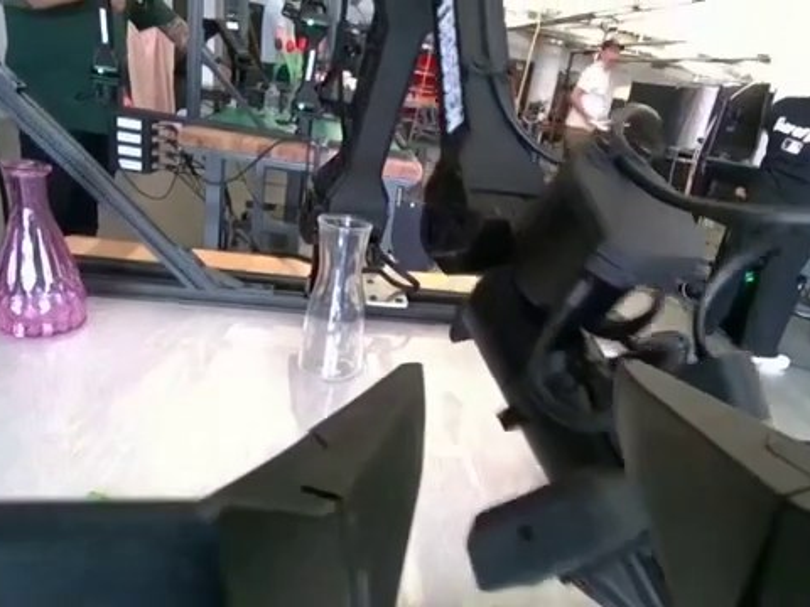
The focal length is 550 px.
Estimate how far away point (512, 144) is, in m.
0.347
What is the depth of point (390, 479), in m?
0.082
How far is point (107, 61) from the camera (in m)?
1.699
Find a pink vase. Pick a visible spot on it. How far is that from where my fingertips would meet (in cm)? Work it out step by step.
Where the fingertips would meet: pixel (513, 392), depth ≈ 10.9 cm
Pink vase: pixel (36, 292), depth ≈ 47.0 cm
Forward = object depth - fingertip depth = 47.0 - 10.9 = 36.1 cm
Right of the fingertips ≈ -37.6 cm
Down from the fingertips ≈ -2.4 cm
Straight-line distance = √(forward² + right² + down²) = √(36.1² + (-37.6)² + (-2.4)²) = 52.2 cm
